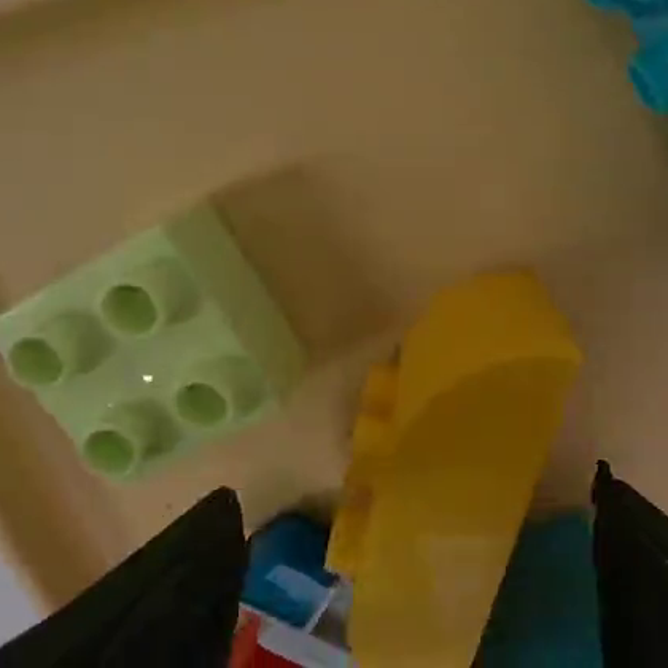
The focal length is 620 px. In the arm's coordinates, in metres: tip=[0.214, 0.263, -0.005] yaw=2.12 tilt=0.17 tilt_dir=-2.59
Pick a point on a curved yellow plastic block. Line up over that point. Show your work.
Curved yellow plastic block: pixel (476, 447)
Where the gripper would land: (420, 517)
Error right in the picture: about 0.007 m
Error up in the picture: about 0.017 m
Picture right, in the arm's axes = (cos(yaw), sin(yaw)) = (cos(2.12), sin(2.12)) = (-0.522, 0.853)
Picture up, in the arm's axes = (-sin(yaw), cos(yaw)) = (-0.853, -0.522)
Move = error right * picture right + error up * picture up = 0.007 * (-0.522, 0.853) + 0.017 * (-0.853, -0.522) = (-0.018, -0.003) m
New position = tip + move = (0.214, 0.263) + (-0.018, -0.003) = (0.196, 0.260) m
Distance to move = sqrt((-0.018)^2 + (-0.003)^2) = 0.018 m
Lined up to begin with (within 0.02 m)? 0.018 < 0.02, so yes
